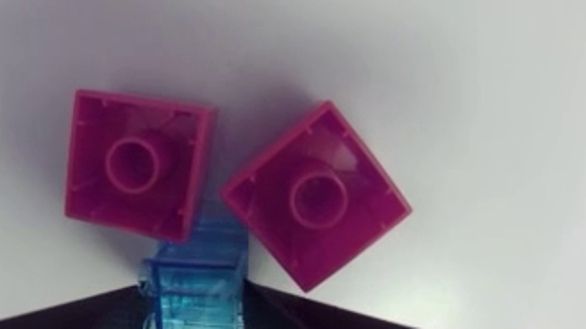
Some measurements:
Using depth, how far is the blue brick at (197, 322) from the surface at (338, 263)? 3.5 centimetres.
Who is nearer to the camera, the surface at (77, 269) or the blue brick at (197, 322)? The blue brick at (197, 322).
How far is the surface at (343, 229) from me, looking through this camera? 9.7 centimetres.
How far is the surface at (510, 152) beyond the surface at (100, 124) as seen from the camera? 2.1 centimetres.
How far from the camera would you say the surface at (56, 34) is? 10.0 centimetres.
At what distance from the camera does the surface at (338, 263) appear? 9.4 centimetres.
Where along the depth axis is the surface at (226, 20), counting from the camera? 10.3 centimetres.
